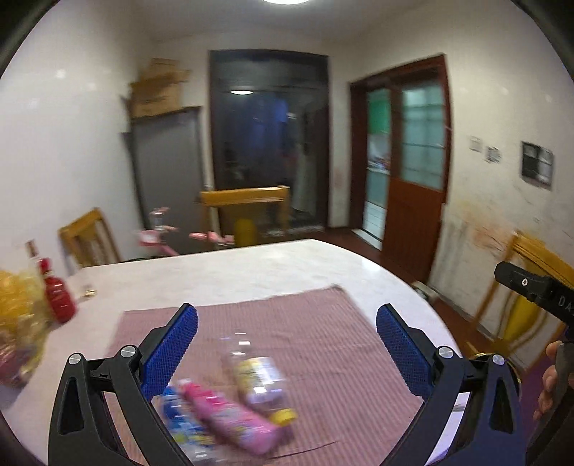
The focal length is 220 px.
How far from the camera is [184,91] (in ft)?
6.217

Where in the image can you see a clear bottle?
(260, 380)

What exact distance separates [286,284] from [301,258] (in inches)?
6.39

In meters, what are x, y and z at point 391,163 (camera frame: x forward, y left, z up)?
(2.061, -1.130, 0.839)

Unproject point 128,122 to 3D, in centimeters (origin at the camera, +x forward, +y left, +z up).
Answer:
(135.2, 138.6, 105.7)

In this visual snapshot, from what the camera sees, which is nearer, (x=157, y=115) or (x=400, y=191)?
(x=157, y=115)

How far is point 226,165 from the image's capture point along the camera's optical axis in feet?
8.293

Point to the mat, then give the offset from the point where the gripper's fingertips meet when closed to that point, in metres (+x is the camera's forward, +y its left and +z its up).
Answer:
(323, 333), offset (0.300, -0.078, -0.157)

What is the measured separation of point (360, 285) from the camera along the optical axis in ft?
1.930

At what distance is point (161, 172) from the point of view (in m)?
1.589

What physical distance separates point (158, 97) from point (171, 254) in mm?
1347

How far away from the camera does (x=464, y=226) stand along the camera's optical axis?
1.284 metres

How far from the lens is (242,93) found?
220.2cm

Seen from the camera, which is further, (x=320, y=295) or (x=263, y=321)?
(x=320, y=295)

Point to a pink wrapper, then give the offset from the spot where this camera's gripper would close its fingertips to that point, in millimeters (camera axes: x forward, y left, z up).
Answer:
(230,419), offset (83, 73, -199)

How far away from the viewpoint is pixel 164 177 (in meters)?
1.611

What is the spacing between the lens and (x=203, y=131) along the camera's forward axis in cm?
215.1

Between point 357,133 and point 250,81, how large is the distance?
1544 mm

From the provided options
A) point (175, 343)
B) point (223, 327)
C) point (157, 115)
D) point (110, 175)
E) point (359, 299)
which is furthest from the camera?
point (157, 115)

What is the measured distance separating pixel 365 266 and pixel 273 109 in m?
2.481

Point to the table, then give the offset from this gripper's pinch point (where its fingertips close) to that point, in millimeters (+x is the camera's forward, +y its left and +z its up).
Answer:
(251,265), offset (577, 111, -41)
